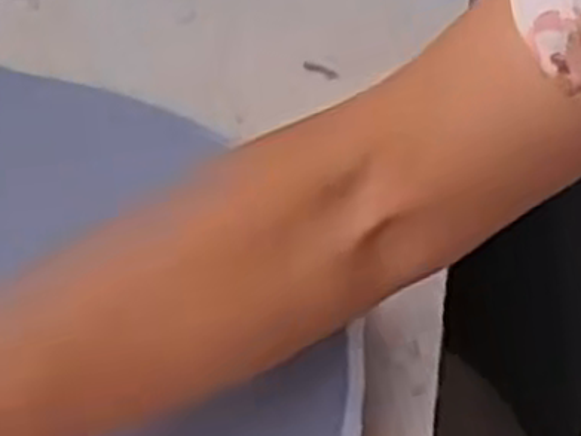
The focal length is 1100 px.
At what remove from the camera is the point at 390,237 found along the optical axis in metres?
0.370

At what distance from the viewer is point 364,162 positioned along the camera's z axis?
365 millimetres

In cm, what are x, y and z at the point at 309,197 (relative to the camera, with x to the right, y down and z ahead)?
(0.6, -0.7, 36.0)

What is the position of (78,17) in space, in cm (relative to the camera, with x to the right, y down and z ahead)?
(-10.7, -10.1, 54.8)

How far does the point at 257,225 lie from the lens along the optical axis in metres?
0.354

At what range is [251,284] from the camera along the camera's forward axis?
35.6 cm

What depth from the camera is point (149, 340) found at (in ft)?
1.121

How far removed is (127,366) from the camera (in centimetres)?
34.0

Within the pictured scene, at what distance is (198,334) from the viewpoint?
0.349 m

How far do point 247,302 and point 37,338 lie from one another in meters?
0.068

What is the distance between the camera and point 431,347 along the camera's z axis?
45.6 centimetres

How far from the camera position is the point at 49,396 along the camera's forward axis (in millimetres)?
330

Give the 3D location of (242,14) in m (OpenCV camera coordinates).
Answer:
(-0.024, -0.103, 0.554)
